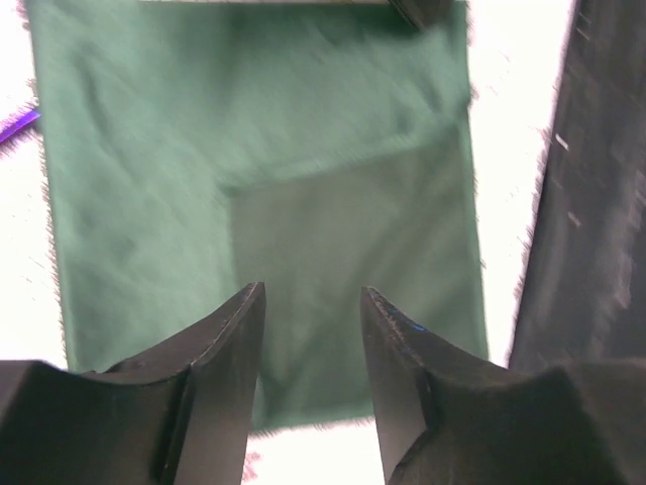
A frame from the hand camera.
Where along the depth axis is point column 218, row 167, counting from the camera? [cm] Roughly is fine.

The distance between the lens and point column 218, row 167 is 22 centimeters.

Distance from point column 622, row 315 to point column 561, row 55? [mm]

The estimated distance from point column 622, row 315 to point column 561, row 55 is 177 millimeters.

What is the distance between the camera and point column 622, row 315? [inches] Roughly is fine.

The estimated depth of point column 622, row 315 from the camera is 10 inches.

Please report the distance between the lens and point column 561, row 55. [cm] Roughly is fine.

Along the camera's viewing axis, point column 561, row 55 is 25 centimeters out.

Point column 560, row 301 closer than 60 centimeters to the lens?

Yes.

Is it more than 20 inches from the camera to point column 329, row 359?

No.

